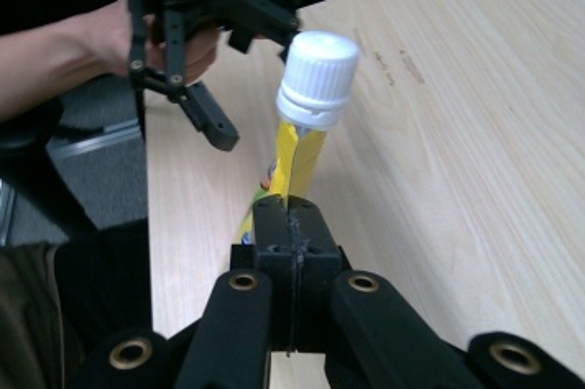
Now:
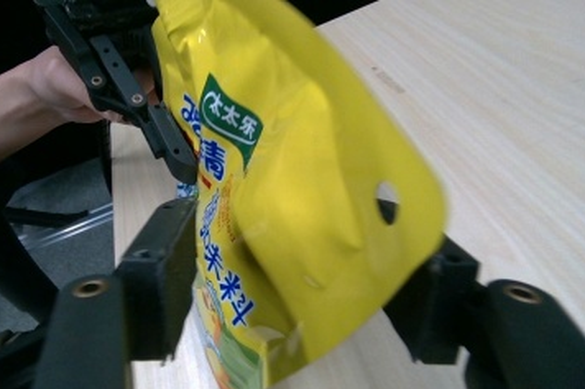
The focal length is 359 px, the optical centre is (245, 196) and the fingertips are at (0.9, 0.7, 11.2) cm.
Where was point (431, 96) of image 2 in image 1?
[447, 91]
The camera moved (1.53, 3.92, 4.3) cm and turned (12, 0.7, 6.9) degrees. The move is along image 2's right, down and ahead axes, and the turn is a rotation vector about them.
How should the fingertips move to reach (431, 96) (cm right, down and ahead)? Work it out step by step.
Same point in image 1: (447, 91)
Lens distortion: small
Without the rotation = (447, 91) rotated by (-12, -0.7, -6.9) degrees = (424, 147)
Shift in y = 147 - 96 = 51 px
Pixels from centre = 147 - 196 = -49 px
Depth = (focal length * move down - pixels from centre * move ahead) / shift = (359 * 3.92 - (-49) * 4.3) / 51 = (1407.28 - (-210.7)) / 51 = 1617.98 / 51 = 31.7 cm
Right of the camera ~ 16.5 cm
Down from the camera ~ -9.0 cm
From the fingertips = (right, down, depth) - fingertips = (16.5, -9.0, 31.7) - (0.9, 0.7, 11.2) = (15.6, -9.7, 20.5) cm
Between the fingers? no
